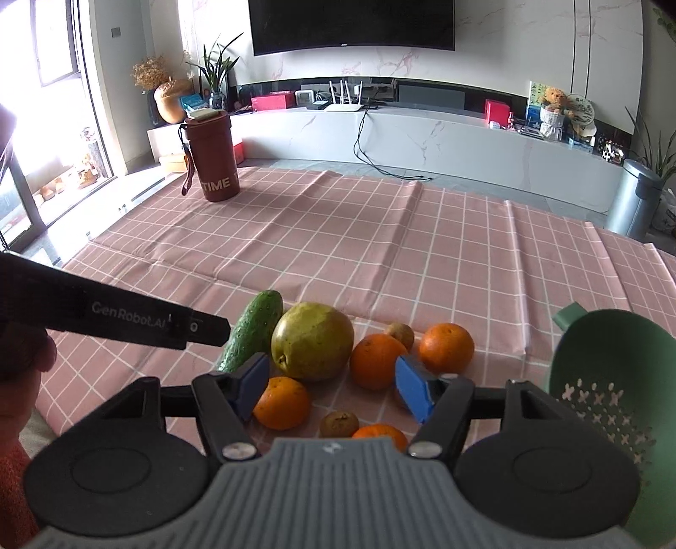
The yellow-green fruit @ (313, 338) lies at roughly 224 mm from the camera.
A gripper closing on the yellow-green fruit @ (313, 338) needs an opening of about 61 mm.
